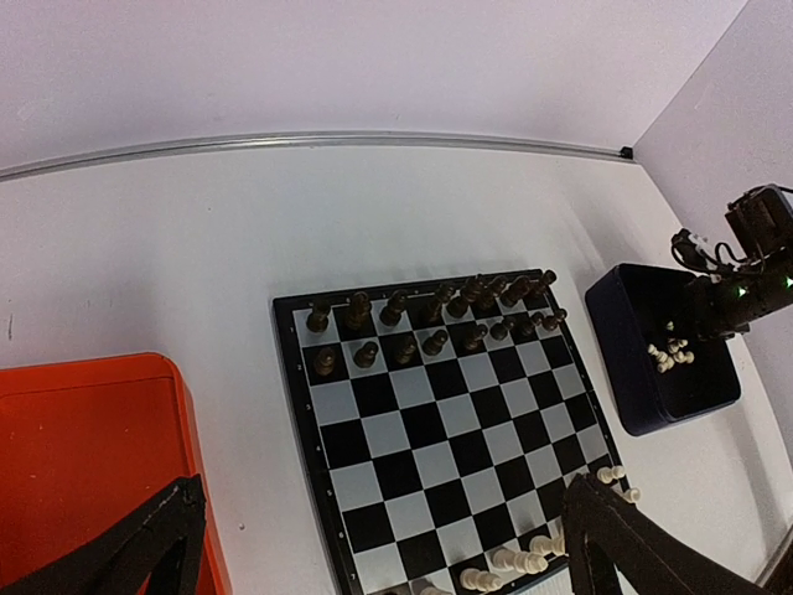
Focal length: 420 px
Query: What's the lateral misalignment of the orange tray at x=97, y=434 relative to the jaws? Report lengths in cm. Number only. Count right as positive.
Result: -21.5
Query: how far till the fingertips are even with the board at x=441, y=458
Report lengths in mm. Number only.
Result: 159
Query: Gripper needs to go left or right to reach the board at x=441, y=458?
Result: right
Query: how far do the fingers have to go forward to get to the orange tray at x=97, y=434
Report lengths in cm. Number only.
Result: 12.0
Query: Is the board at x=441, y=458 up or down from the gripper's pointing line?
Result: down
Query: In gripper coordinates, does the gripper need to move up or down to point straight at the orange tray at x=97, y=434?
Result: down
